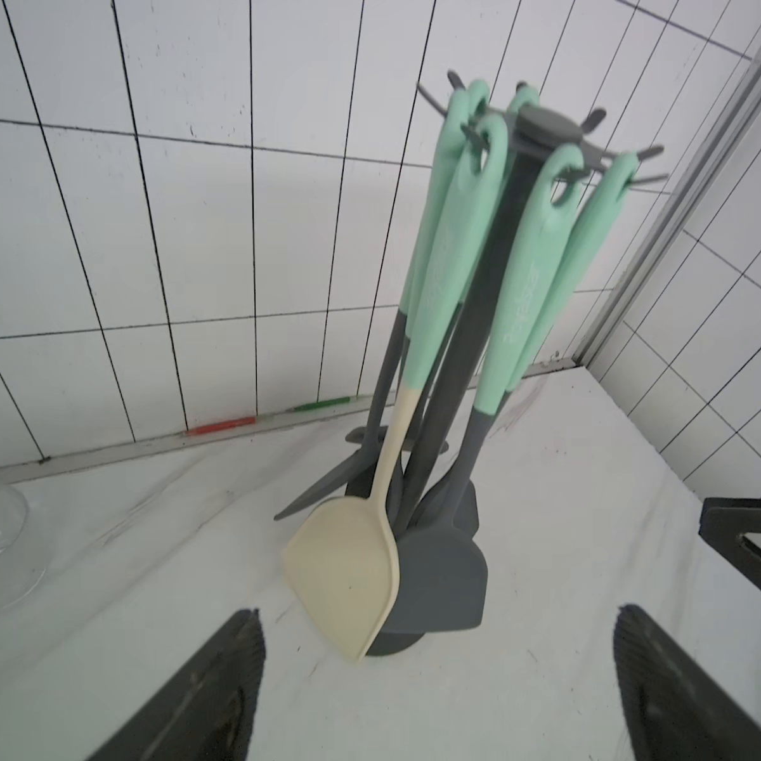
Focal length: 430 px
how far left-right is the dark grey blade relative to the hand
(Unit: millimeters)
right by 9 mm
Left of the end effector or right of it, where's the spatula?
left
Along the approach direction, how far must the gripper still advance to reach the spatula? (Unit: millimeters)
144 mm
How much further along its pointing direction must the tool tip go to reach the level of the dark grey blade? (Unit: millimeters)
153 mm
